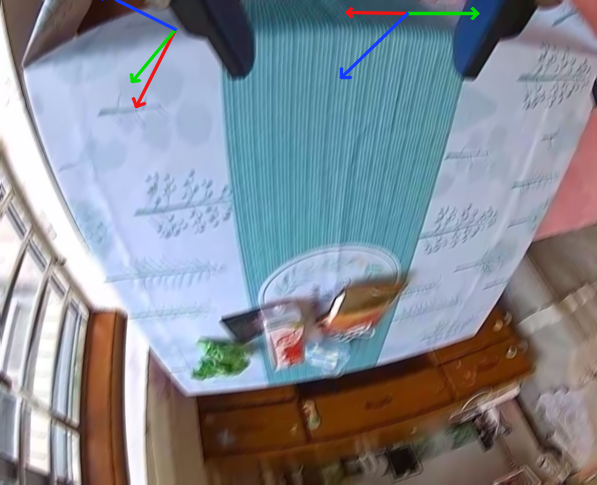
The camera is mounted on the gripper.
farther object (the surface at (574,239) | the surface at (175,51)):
The surface at (574,239).
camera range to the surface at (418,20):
11.3 in.
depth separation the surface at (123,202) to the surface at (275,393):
32.3 in.
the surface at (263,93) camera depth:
11.7 in.
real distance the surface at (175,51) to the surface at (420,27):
8.5 in.
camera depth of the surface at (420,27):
10.9 in.
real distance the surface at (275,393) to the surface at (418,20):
45.5 in.
